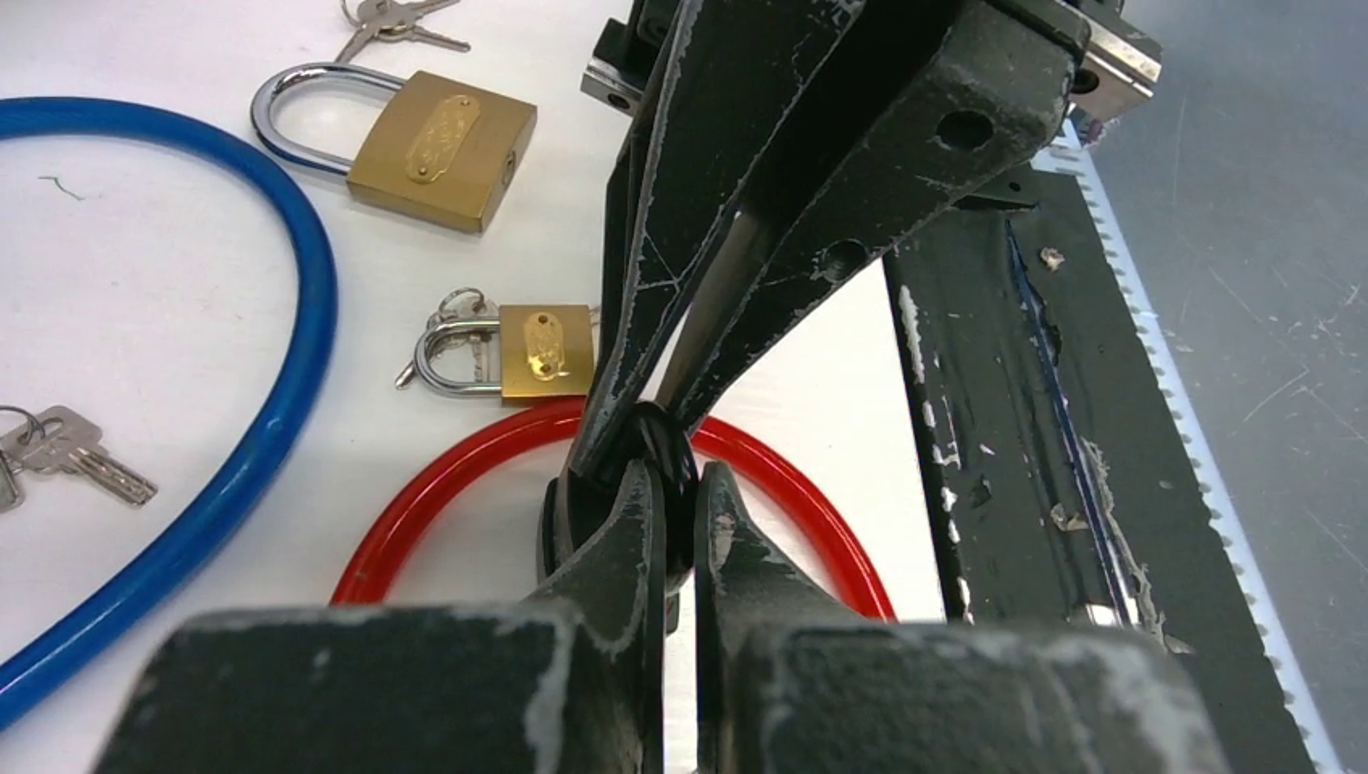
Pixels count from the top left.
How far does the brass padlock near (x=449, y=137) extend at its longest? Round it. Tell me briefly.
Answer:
My estimate is 10 centimetres.
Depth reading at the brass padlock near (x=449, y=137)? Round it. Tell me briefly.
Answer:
Roughly 26 centimetres from the viewpoint.
